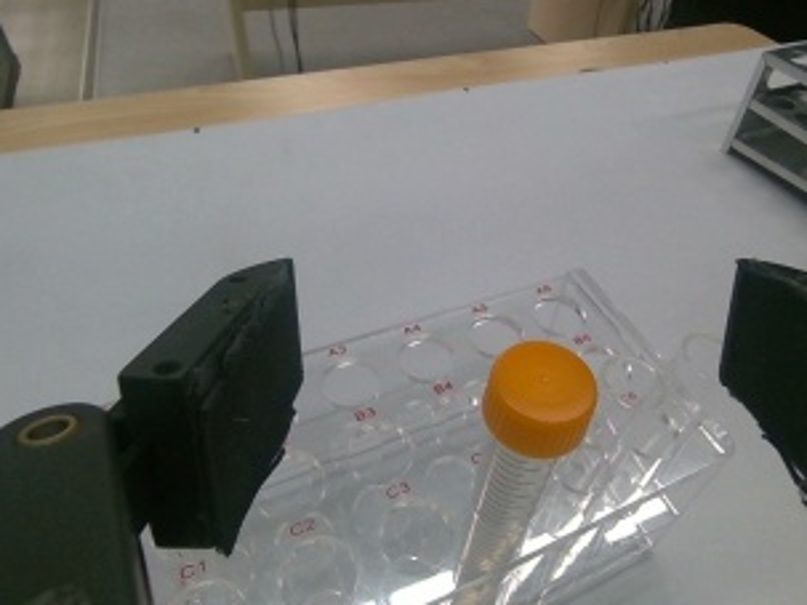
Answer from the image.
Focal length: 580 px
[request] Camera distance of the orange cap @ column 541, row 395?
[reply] The orange cap @ column 541, row 395 sits 4.2 in from the camera.
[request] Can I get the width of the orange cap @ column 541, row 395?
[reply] Edge to edge, the orange cap @ column 541, row 395 spans 0.8 in.
